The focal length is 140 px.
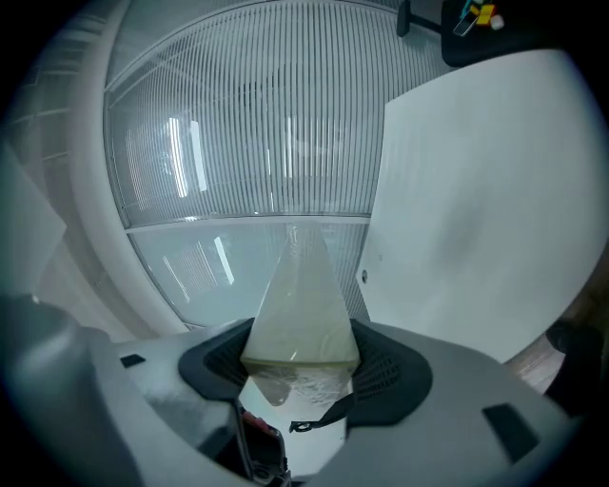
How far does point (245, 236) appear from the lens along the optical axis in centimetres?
64.4

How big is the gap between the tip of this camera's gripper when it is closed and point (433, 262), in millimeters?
309

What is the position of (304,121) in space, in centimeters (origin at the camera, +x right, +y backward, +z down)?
(-0.4, -40.9, -43.0)

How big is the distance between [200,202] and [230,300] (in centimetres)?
64.3

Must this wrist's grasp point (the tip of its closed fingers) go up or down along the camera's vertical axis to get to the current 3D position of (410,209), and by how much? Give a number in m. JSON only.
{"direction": "up", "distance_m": 0.144}

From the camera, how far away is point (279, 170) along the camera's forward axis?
0.500 meters

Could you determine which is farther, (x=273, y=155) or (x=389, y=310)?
(x=273, y=155)

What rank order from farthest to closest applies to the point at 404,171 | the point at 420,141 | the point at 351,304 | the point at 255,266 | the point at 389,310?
the point at 351,304 → the point at 255,266 → the point at 389,310 → the point at 404,171 → the point at 420,141

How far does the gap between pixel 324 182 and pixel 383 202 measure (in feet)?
0.745

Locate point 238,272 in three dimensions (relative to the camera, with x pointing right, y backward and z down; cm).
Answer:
(-37.2, -75.0, 15.4)

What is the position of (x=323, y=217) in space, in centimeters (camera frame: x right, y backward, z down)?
(7.4, -58.7, -11.4)

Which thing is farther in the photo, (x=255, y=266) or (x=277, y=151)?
(x=255, y=266)

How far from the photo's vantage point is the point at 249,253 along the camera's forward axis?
2.263ft

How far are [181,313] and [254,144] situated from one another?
1.500 meters

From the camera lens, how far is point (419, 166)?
26.6cm

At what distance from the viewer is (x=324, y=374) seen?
0.069 meters

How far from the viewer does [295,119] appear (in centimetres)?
40.5

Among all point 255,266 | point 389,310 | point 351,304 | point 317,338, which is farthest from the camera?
point 351,304

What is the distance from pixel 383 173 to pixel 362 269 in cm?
43.4

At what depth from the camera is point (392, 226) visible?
41.3 centimetres

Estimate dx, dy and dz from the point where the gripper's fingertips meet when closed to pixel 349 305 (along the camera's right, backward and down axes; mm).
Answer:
(295, -766, 344)

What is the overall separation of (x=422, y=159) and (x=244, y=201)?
613mm

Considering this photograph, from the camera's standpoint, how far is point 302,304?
10.4 cm

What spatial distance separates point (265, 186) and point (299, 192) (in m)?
0.137

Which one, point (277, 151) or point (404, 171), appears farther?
point (277, 151)

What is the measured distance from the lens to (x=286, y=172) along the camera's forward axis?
0.505m

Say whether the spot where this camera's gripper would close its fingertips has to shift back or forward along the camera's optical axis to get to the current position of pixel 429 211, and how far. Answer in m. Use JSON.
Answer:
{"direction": "forward", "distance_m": 0.145}
